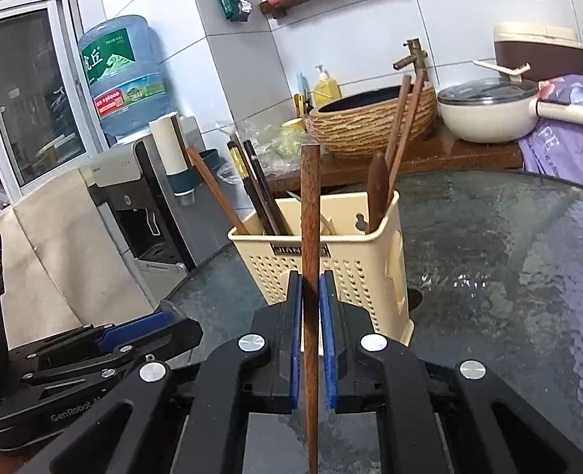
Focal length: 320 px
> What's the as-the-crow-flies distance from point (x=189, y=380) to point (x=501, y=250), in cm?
41.7 centimeters
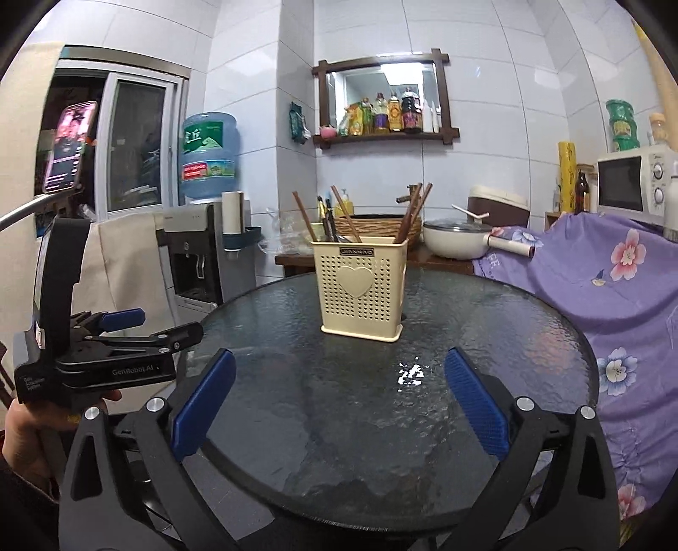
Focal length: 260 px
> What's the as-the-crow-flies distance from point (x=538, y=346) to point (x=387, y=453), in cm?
31.9 centimeters
